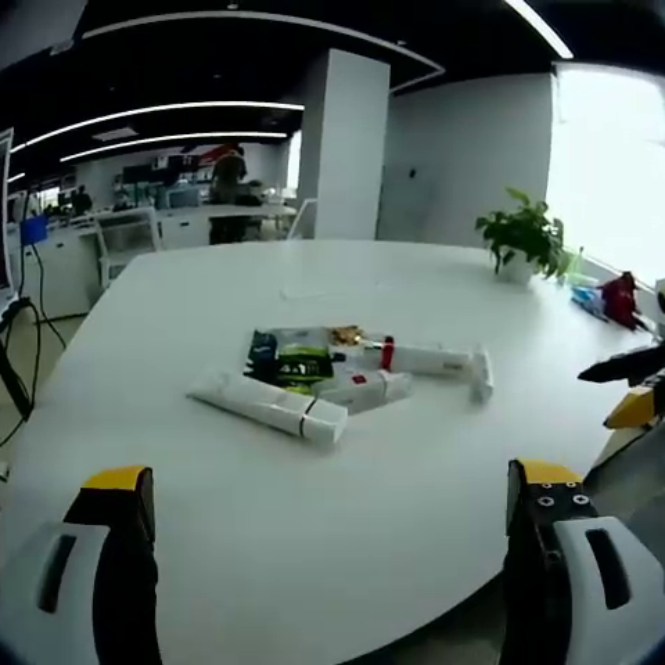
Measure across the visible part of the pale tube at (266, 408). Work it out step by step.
Physical span ~ 4.0 cm
Opposite edges: (262, 423), (274, 387)
Span in pixels = sqrt((274 - 262)**2 + (423 - 387)**2) = 38 px
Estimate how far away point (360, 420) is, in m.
0.309
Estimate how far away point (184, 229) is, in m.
2.029
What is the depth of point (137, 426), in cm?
25.9
